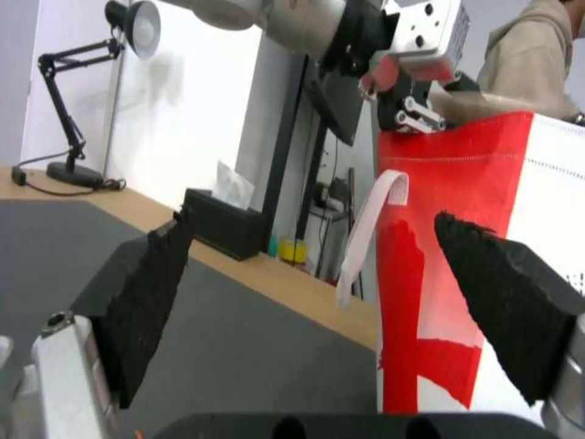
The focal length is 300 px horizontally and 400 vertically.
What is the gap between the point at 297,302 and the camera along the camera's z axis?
0.68 meters

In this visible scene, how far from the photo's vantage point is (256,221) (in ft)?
2.71

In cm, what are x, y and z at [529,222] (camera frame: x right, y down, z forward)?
(15.8, 0.0, 19.8)

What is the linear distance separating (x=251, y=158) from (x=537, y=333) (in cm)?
99.9

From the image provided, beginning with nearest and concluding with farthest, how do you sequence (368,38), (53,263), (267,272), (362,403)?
(368,38) < (362,403) < (53,263) < (267,272)

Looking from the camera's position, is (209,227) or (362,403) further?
(209,227)

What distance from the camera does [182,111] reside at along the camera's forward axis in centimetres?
102.2

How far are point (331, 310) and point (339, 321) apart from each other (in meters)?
0.05

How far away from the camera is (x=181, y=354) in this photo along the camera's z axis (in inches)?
15.84

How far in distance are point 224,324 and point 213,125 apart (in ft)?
2.06

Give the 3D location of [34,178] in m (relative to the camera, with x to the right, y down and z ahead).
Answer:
(-0.720, -0.090, 0.826)

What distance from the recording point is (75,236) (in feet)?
1.96

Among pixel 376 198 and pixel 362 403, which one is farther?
pixel 362 403

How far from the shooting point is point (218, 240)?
798 millimetres

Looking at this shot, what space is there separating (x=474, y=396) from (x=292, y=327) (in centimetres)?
38.5

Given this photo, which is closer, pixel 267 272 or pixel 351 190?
pixel 267 272

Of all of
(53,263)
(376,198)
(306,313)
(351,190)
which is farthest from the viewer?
(351,190)

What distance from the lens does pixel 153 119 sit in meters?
1.06

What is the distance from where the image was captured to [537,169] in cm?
19.6

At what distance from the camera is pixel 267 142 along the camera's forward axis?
43.78 inches

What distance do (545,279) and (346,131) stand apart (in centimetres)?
135.7

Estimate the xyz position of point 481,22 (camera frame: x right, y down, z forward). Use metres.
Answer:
(1.619, -1.284, 2.554)

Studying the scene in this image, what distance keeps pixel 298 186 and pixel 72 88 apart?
94.6cm
